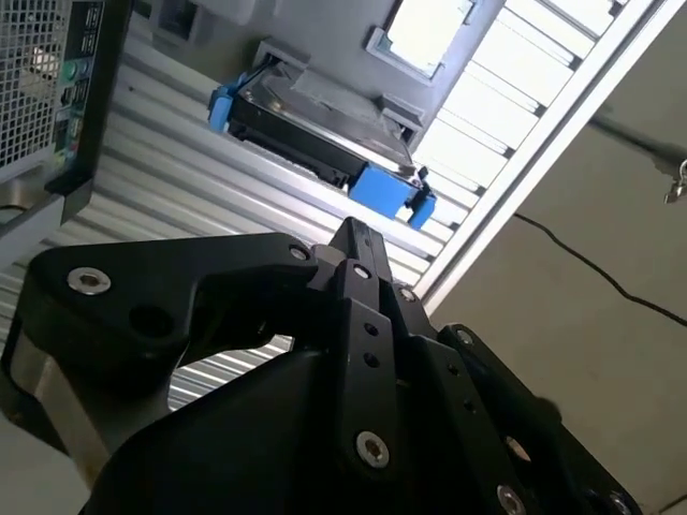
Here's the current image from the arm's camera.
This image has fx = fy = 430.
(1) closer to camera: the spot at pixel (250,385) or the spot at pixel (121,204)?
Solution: Closer: the spot at pixel (250,385)
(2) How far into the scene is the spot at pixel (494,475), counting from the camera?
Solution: Around 68 mm.
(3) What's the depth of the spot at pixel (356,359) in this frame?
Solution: The spot at pixel (356,359) sits about 80 mm away.
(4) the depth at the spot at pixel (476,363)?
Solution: I'd say 106 mm.
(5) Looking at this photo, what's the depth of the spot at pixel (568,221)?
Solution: I'd say 1281 mm.
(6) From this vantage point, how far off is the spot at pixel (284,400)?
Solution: It's 73 mm away.
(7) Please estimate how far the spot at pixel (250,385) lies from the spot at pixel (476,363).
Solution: It's about 60 mm.
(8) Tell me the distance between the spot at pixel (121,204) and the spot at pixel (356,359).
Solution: My estimate is 373 mm.
